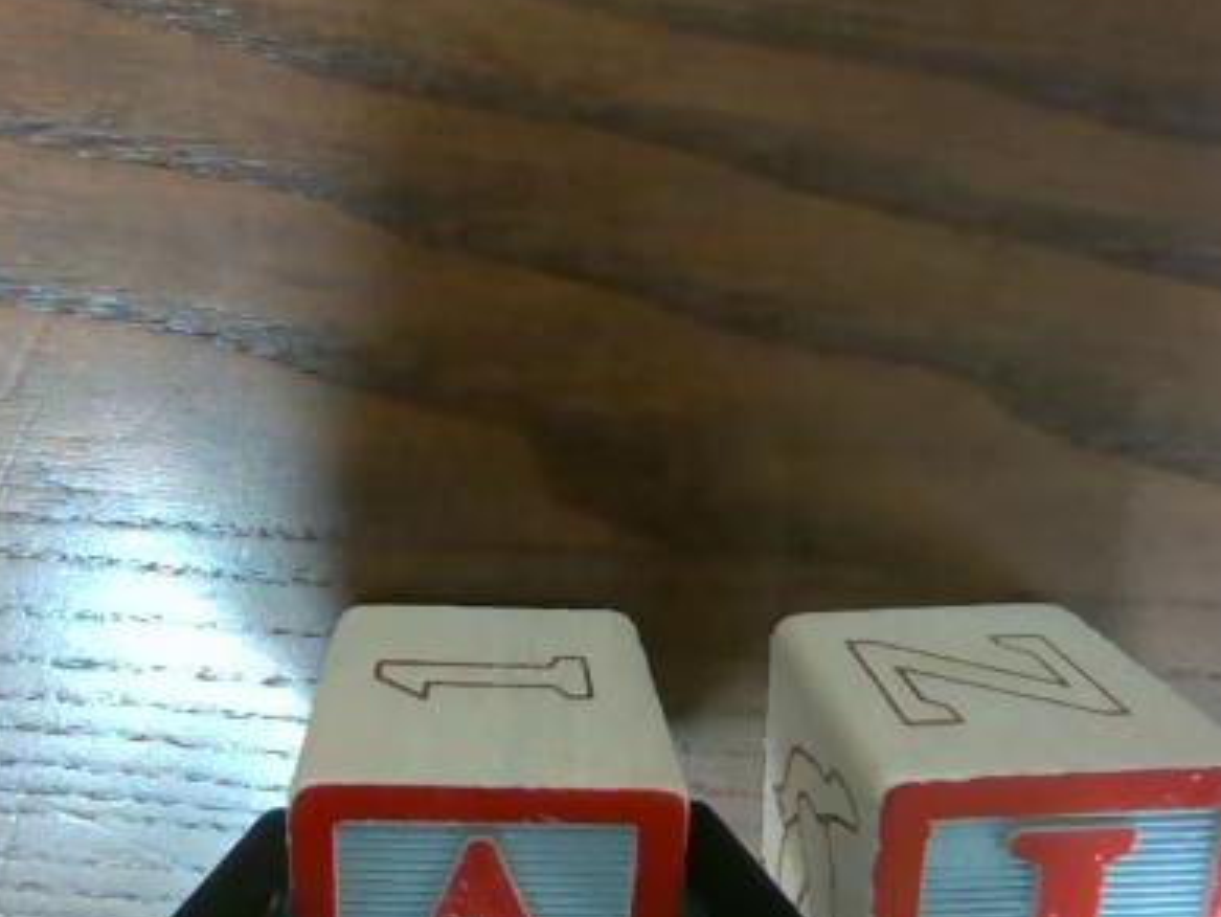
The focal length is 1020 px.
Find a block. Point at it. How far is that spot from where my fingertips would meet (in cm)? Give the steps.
Where the fingertips would meet: at (465, 861), depth ≈ 9.5 cm
Block: at (491, 808), depth ≈ 7.6 cm
Forward = object depth − fingertip depth = 7.6 − 9.5 = -1.9 cm
Right of the fingertips ≈ 0.2 cm
Down from the fingertips ≈ -1.1 cm
Distance = √(forward² + right² + down²) = √((-1.9)² + 0.2² + (-1.1)²) = 2.2 cm
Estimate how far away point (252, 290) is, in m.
0.094
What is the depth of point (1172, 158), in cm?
9.0
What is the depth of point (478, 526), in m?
0.101
